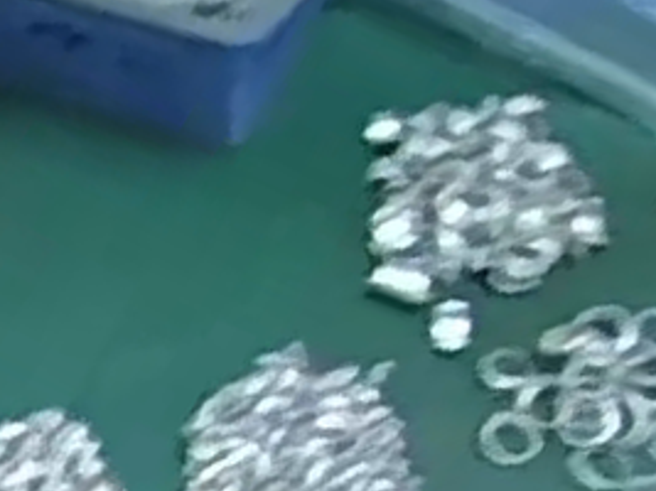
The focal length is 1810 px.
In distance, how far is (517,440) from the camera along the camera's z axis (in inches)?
26.64

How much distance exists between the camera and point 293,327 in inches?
29.00

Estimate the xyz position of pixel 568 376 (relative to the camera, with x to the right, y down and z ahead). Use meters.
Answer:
(0.092, 0.050, 0.691)

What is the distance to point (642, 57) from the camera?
81.7 centimetres

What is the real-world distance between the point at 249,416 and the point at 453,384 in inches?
3.25

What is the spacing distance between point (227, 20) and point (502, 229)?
16.6 centimetres

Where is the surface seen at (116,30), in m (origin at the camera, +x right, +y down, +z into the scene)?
(-0.089, -0.090, 0.761)

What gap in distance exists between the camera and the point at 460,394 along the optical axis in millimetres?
688

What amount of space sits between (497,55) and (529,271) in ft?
0.45

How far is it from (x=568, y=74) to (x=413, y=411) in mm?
219

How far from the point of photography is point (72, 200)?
2.459 ft

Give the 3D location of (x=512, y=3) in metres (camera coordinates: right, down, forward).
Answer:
(0.084, -0.110, 0.825)

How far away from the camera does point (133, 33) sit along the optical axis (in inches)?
30.08

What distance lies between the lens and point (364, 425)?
0.66 metres

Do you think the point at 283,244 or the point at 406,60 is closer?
the point at 283,244

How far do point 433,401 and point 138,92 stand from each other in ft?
0.69

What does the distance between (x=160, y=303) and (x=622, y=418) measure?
19.8 cm

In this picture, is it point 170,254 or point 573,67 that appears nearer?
point 170,254

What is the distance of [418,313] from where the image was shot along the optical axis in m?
0.72

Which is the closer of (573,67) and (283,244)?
(283,244)

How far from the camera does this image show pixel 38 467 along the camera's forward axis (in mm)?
641
